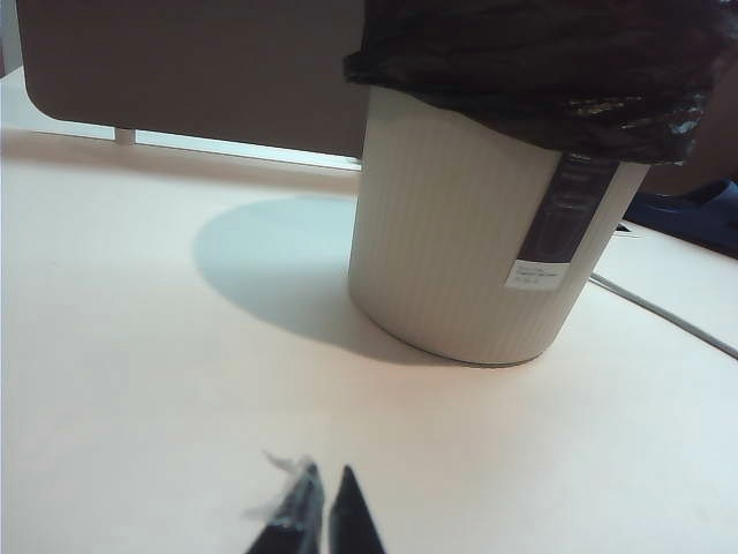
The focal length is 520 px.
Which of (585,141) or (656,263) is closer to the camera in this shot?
(585,141)

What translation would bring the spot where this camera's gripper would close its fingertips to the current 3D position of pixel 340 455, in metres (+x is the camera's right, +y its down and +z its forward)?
(-0.013, 0.064, 0.206)

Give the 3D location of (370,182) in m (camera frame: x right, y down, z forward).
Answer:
(-0.006, -0.073, 0.402)

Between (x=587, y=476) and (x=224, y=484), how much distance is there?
0.217m

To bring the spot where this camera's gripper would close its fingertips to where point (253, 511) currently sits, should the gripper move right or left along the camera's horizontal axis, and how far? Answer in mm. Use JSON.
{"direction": "left", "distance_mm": 53}

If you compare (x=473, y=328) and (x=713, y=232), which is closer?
(x=473, y=328)

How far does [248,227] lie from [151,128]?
0.232 meters

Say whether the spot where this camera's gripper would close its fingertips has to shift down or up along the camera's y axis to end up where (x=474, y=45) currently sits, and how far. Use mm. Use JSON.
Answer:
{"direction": "up", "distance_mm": 166}

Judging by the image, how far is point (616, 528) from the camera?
0.295 metres

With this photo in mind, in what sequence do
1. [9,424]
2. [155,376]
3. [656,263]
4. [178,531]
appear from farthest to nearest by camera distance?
[656,263] > [155,376] > [9,424] > [178,531]

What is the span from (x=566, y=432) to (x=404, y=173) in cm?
20.9

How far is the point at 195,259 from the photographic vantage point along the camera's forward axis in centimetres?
46.1

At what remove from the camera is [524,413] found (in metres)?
0.365

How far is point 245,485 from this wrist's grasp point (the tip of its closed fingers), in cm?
20.0

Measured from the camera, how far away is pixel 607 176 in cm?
32.0

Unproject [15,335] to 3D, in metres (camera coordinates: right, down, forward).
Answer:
(-0.231, 0.036, 0.334)

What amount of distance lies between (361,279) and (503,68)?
20.1 cm

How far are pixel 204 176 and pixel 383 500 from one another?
1.568ft

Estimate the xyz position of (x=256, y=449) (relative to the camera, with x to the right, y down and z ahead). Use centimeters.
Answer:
(-6.8, 9.6, 29.3)

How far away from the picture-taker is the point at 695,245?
2.530 feet

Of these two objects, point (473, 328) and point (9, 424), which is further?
point (473, 328)

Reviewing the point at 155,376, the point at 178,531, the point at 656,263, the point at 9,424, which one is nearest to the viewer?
the point at 178,531

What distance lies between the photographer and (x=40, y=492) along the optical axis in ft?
0.809

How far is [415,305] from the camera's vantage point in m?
0.398

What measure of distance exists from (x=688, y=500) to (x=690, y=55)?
0.854 ft

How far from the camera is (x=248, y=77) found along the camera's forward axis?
2.124 feet

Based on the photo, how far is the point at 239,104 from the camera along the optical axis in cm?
66.2
